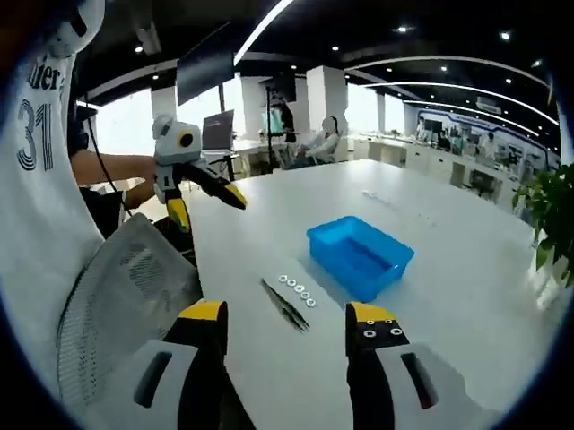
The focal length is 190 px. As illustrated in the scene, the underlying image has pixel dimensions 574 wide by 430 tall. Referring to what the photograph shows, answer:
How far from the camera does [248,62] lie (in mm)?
2950

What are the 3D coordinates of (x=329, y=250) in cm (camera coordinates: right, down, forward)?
(6.3, 4.8, 28.2)

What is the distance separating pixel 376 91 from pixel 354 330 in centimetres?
557.0

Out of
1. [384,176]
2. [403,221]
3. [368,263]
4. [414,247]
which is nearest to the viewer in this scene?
[368,263]

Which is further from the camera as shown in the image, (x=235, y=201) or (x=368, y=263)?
(x=368, y=263)

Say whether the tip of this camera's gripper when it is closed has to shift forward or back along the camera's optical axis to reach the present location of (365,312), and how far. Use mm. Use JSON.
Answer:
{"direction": "back", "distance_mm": 38}

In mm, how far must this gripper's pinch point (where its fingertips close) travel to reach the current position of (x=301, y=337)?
113

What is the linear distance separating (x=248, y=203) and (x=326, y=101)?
7.939 feet

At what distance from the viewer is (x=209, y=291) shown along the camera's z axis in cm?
26.1

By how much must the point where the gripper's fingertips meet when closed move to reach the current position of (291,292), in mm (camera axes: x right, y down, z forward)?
(1, 46, 140)

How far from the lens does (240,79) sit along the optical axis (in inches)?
119.93

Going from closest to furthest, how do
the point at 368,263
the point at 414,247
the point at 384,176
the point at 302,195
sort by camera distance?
the point at 368,263
the point at 414,247
the point at 302,195
the point at 384,176

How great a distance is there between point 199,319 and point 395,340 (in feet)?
0.30

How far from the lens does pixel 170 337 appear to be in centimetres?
5.9

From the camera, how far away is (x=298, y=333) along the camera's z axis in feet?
0.67

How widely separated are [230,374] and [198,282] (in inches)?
6.97

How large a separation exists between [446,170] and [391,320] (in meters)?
2.73

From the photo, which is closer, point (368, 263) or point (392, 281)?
point (392, 281)

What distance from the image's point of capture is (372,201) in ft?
1.74

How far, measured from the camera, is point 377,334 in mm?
66

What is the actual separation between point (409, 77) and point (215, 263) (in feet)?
19.72

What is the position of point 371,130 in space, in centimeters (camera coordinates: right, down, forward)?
(214.5, -228.5, 417.1)

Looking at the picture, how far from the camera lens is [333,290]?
26.5cm

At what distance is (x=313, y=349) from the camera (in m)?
0.18

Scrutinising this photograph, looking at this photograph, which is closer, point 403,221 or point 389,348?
point 389,348

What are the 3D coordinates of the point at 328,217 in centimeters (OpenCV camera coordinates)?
(9.8, -0.5, 45.4)

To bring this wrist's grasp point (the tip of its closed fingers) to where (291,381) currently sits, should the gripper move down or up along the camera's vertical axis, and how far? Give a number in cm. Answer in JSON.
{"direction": "down", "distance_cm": 11.4}
